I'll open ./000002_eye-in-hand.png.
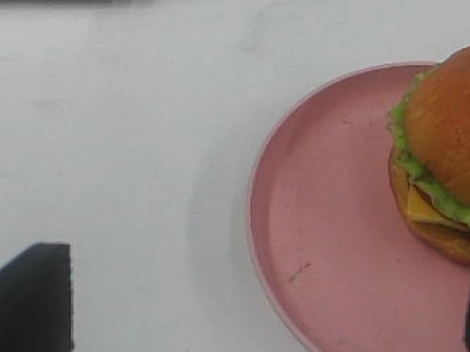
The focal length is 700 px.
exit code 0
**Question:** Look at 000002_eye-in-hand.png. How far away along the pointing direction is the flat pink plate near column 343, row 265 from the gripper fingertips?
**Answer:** 23 cm.

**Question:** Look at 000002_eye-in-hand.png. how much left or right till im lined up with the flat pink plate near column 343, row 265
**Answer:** Right: 4 cm.

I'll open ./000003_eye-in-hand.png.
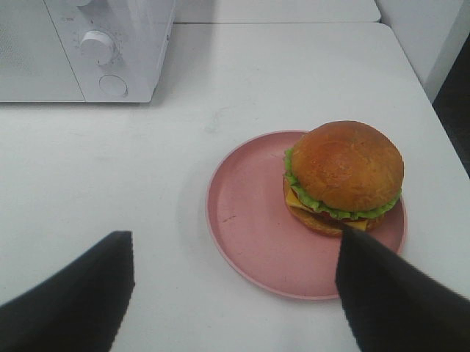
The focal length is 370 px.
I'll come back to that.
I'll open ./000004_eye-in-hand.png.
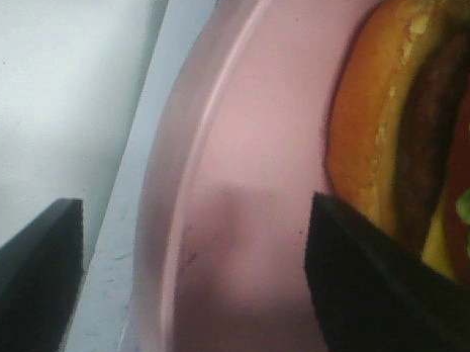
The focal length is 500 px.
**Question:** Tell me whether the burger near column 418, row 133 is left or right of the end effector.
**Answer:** Right.

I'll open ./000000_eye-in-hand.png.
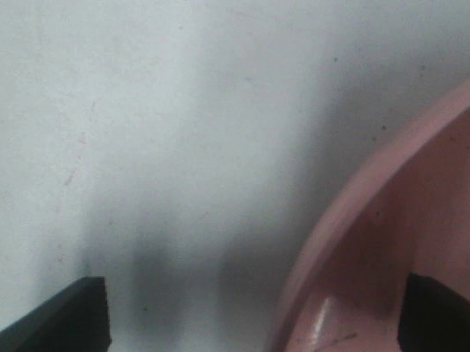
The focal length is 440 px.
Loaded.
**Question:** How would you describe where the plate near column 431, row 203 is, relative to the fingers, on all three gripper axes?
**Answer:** Right: 5 cm, then up: 3 cm, then forward: 0 cm.

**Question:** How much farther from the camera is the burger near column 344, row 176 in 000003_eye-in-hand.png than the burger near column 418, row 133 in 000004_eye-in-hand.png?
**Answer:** 15 cm.

